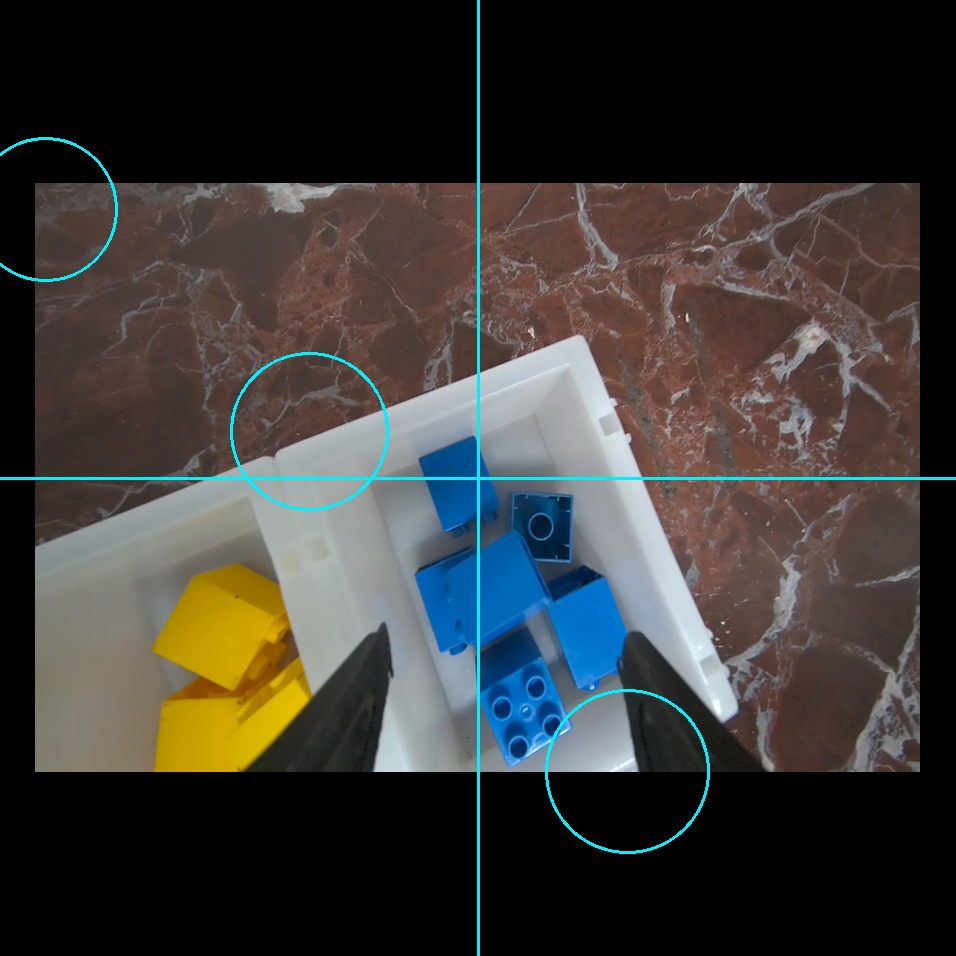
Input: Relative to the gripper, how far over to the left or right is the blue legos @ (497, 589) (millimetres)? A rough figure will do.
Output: 2mm to the left.
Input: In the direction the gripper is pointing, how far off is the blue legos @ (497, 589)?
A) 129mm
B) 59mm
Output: B) 59mm
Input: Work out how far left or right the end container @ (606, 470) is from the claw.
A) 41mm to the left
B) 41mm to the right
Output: B) 41mm to the right
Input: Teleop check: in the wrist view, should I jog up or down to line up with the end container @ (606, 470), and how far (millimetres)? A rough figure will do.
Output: 15mm up.
